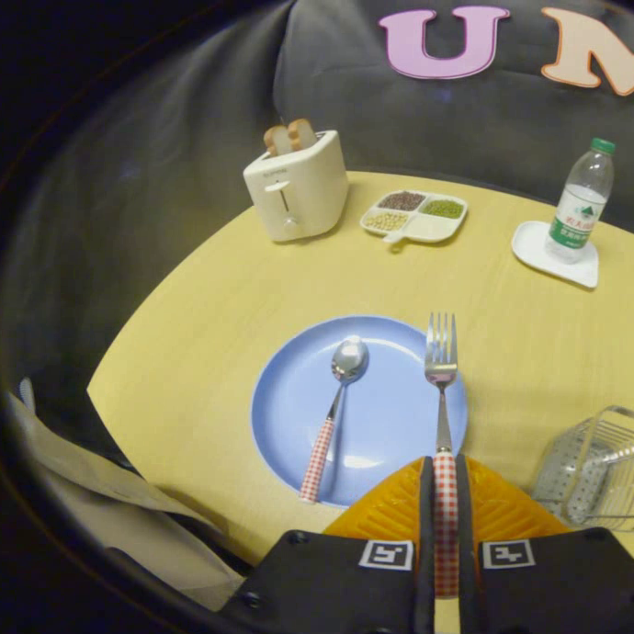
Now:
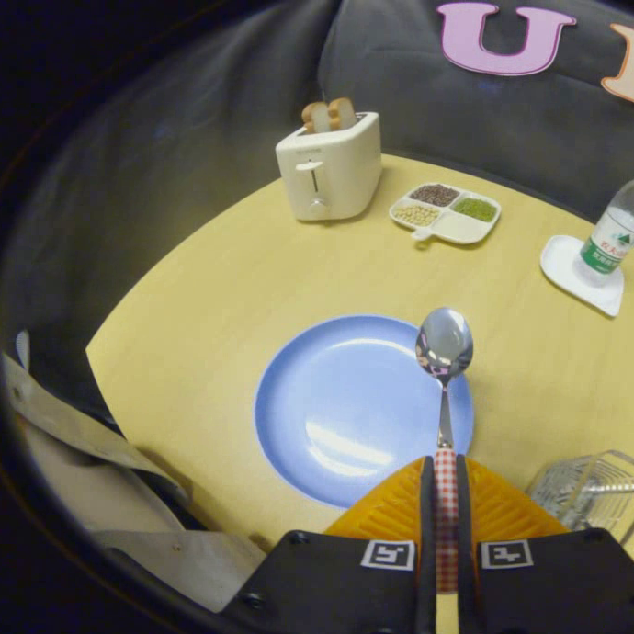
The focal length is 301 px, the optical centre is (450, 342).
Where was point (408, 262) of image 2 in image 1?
[384, 265]
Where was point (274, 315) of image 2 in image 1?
[262, 330]
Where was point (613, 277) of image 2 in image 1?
[586, 252]
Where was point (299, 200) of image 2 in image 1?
[272, 222]
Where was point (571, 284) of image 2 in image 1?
[545, 264]
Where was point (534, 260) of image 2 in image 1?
[506, 247]
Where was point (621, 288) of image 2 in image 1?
[596, 261]
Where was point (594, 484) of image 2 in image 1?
[606, 453]
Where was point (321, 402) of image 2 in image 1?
[316, 404]
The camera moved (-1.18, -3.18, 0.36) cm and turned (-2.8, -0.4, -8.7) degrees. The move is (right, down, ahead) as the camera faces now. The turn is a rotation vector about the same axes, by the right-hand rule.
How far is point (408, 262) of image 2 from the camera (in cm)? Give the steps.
In image 1: (384, 265)
Lens distortion: too large to triangulate
Estimated depth ≈ 39.7 cm
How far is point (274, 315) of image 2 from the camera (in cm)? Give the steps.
In image 1: (262, 330)
Lens distortion: too large to triangulate
Estimated depth ≈ 33.0 cm
